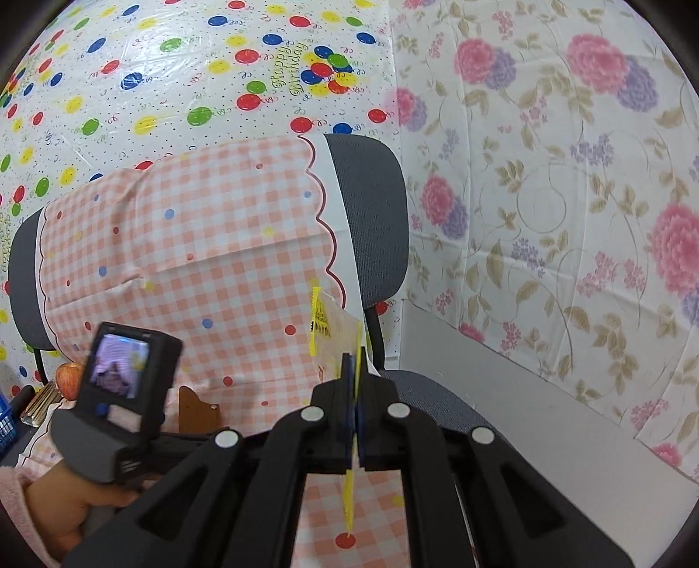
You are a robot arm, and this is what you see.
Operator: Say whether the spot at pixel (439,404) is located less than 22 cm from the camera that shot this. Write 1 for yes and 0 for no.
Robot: 0
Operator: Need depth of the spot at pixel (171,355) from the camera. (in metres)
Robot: Its depth is about 0.158 m.
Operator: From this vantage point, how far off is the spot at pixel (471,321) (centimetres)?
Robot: Roughly 52.0 cm from the viewpoint.
